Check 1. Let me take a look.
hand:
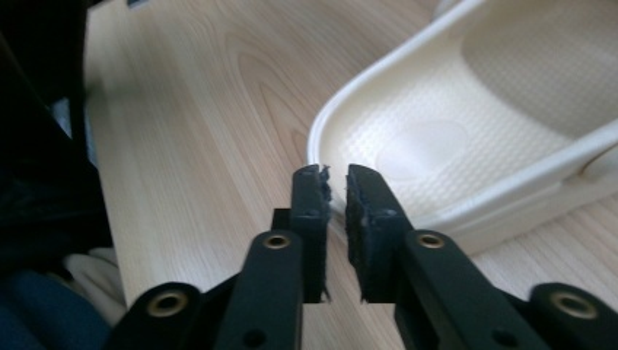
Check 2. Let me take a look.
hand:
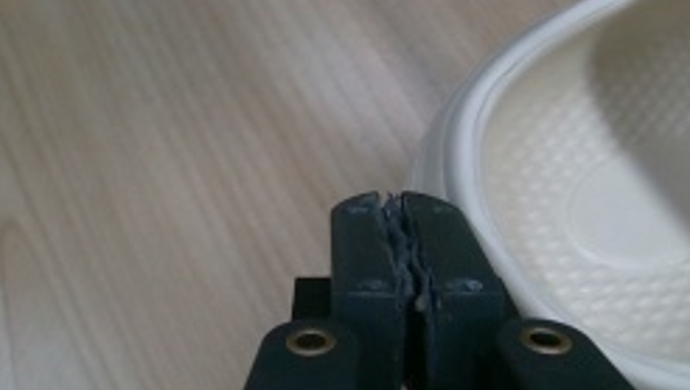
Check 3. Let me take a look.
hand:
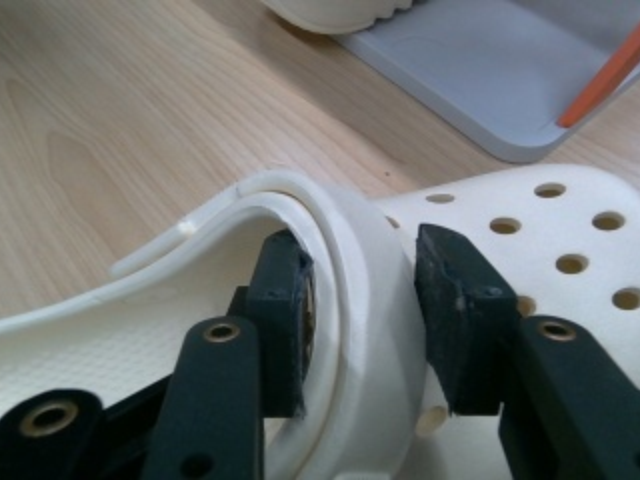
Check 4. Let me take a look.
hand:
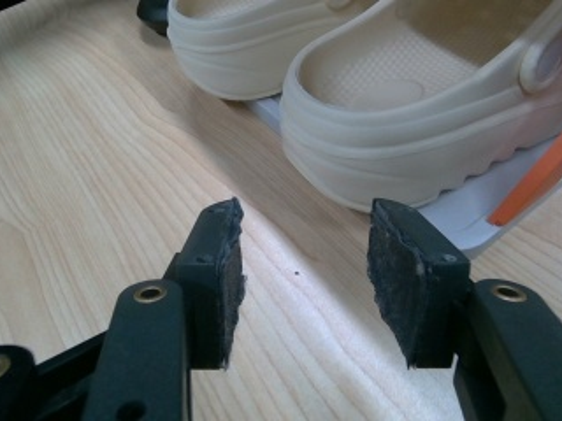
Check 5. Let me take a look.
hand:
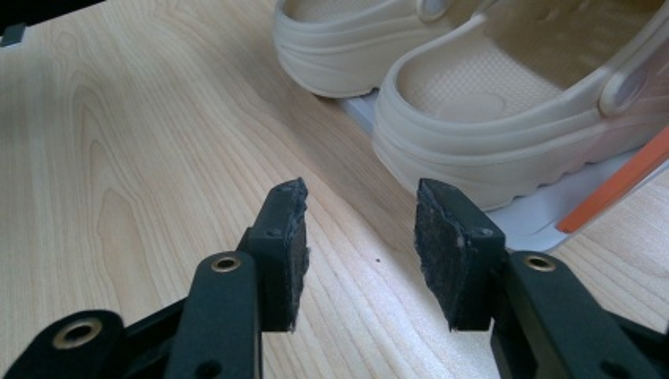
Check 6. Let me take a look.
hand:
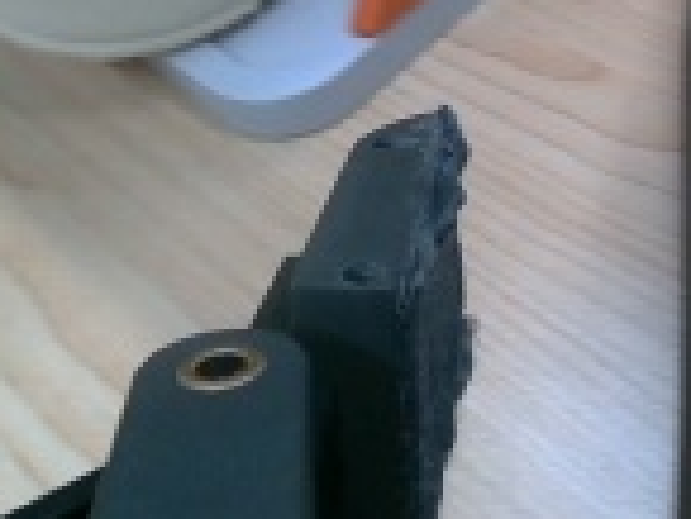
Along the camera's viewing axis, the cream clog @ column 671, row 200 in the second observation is 15.5 centimeters out.
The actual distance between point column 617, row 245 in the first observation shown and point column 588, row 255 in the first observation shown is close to 1.2 centimeters.
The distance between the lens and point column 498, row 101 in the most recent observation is 22.2 centimeters.
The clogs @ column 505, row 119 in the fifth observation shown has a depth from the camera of 14.1 centimeters.
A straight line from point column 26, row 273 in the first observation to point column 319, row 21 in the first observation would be 24.7 centimeters long.
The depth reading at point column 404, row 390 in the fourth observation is 14.8 centimeters.
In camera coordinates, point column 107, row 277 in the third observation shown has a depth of 19.9 centimeters.
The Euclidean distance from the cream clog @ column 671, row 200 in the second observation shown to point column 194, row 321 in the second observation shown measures 12.5 centimeters.
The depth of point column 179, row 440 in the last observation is 6.8 centimeters.
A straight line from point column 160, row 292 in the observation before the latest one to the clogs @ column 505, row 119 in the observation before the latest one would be 19.0 centimeters long.
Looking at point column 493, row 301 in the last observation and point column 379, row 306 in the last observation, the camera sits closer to point column 379, row 306 in the last observation.
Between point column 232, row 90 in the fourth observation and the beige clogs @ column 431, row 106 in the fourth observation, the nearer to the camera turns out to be the beige clogs @ column 431, row 106 in the fourth observation.
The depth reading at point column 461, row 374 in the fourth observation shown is 7.2 centimeters.
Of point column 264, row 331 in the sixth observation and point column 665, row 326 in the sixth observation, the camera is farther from point column 665, row 326 in the sixth observation.
